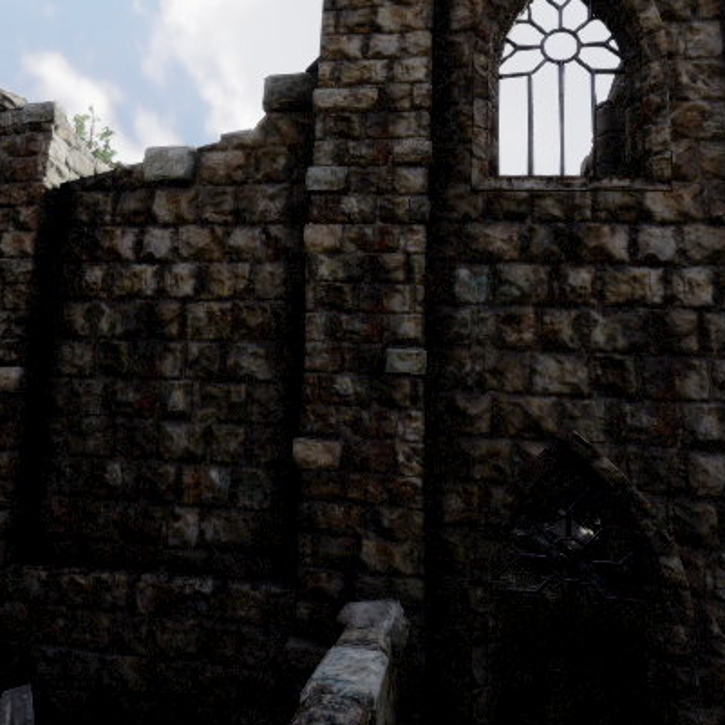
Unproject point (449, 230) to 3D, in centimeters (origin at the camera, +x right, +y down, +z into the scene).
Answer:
(97, -149, 651)

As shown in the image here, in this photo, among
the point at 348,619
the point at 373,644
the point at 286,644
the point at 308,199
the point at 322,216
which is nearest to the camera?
the point at 373,644

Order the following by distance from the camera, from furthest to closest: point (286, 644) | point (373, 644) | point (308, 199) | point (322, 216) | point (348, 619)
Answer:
1. point (308, 199)
2. point (322, 216)
3. point (286, 644)
4. point (348, 619)
5. point (373, 644)

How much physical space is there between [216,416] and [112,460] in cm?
136

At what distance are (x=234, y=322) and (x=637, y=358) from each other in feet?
14.5

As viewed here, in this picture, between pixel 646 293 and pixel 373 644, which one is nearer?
pixel 373 644

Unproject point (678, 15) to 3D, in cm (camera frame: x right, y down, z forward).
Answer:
(356, -392, 652)

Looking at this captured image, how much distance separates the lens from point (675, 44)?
6.49m

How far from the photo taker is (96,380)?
6.89 metres

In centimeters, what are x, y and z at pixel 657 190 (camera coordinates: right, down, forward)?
(317, -186, 629)

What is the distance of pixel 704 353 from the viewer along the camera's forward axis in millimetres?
6046

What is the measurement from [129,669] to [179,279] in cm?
435

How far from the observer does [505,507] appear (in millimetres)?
6104

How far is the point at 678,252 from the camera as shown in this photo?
620 cm

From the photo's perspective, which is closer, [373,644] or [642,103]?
[373,644]

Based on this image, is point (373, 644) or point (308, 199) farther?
point (308, 199)

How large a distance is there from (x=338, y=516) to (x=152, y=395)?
2.65m

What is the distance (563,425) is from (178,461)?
4272 mm

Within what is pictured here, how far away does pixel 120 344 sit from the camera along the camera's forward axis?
271 inches

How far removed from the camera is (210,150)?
7.05 metres

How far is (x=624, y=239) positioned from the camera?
20.6ft

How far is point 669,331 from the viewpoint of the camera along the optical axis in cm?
611

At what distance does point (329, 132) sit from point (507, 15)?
274cm
